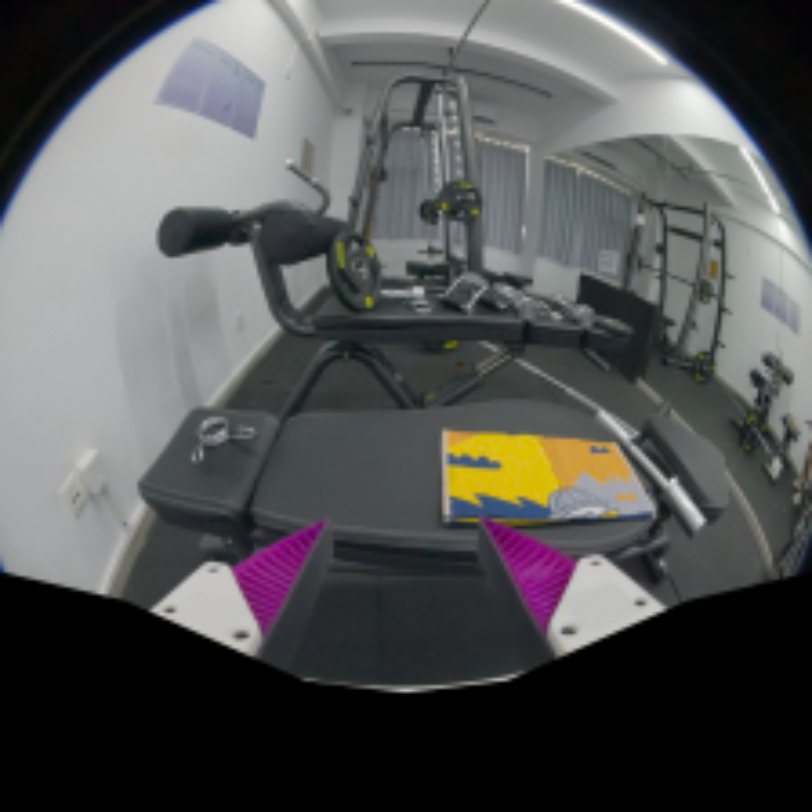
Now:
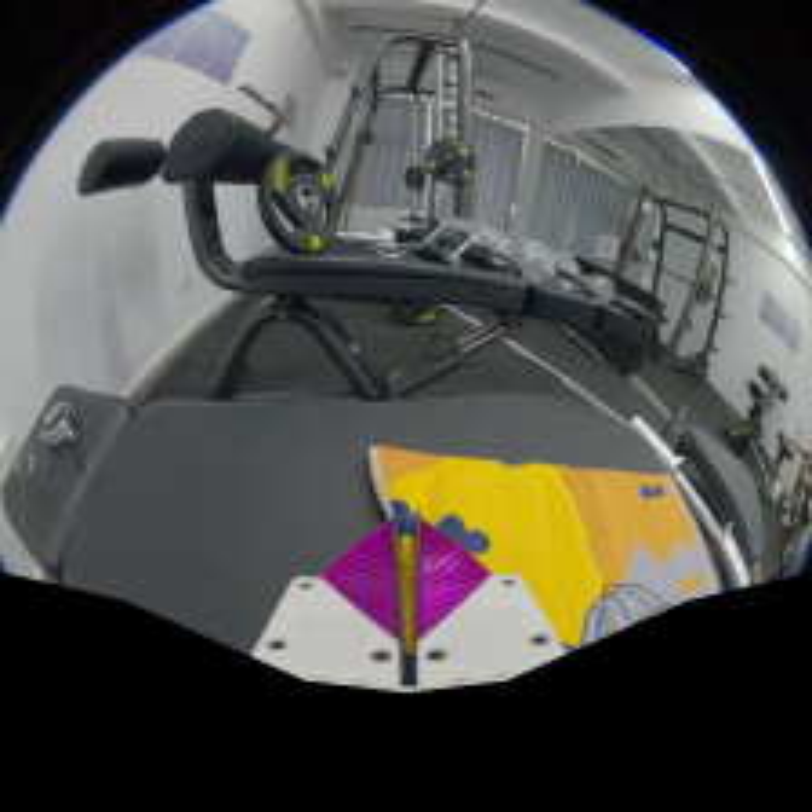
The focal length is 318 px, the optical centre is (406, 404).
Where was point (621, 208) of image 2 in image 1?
[624, 216]
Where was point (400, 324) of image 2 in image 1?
[429, 352]
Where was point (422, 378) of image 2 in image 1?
[451, 397]
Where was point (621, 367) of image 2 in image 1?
[628, 374]
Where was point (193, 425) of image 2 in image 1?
[334, 424]
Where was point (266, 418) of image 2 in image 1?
[375, 418]
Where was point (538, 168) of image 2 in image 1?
[541, 188]
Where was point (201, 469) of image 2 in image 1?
[348, 442]
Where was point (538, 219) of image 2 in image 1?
[546, 237]
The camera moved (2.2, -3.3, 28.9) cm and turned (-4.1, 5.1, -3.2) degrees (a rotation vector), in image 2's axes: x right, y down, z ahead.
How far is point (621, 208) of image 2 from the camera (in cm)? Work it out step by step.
Match in image 1: (624, 216)
Lens distortion: too large to triangulate
Depth ≈ 377.9 cm
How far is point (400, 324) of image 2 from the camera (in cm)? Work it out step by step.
Match in image 1: (429, 352)
Lens distortion: small
With the camera's turn undone = (429, 352) rotated by (4.1, -5.1, 3.2) degrees = (404, 329)
Shift in y = 329 − 324 = 5 px, too small to triangulate
Depth ≈ 191.5 cm
